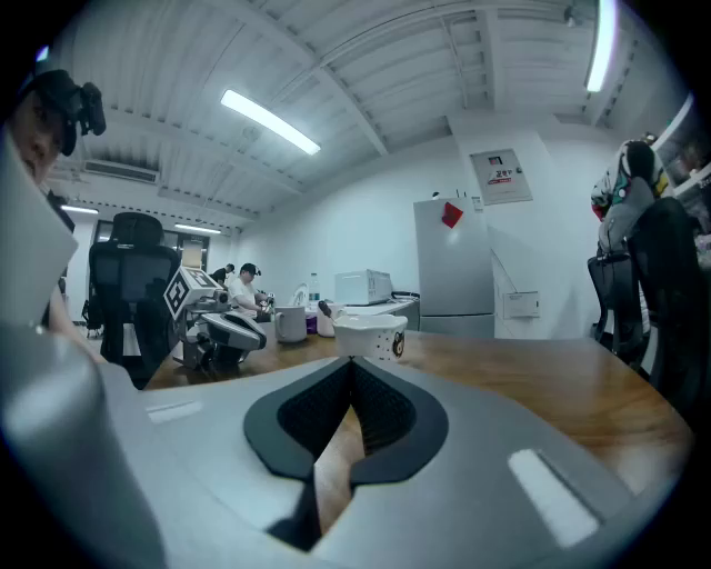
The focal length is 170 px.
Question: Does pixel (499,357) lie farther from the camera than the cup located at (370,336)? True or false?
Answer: True.

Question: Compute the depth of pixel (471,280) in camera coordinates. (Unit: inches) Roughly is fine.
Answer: Approximately 38 in.

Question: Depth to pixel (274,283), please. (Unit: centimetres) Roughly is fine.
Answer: Approximately 296 cm.

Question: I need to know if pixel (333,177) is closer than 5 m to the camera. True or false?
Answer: True.

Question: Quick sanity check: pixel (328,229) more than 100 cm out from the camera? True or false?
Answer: True.

